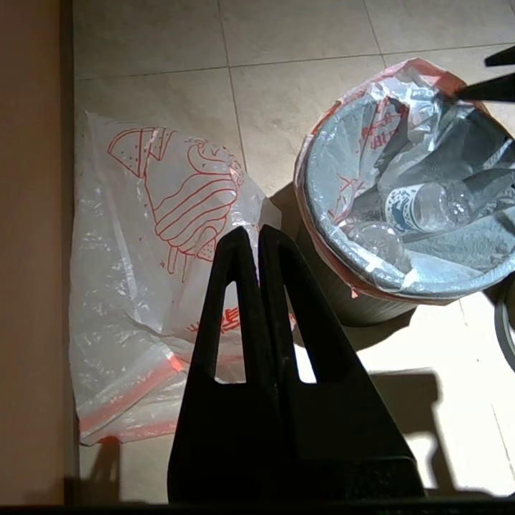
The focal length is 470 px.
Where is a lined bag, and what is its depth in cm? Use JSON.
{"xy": [338, 157], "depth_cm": 53.0}
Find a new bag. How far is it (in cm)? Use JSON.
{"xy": [156, 237], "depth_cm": 64.6}
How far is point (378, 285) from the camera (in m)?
0.45
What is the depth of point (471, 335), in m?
0.73
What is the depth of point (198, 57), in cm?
93.4
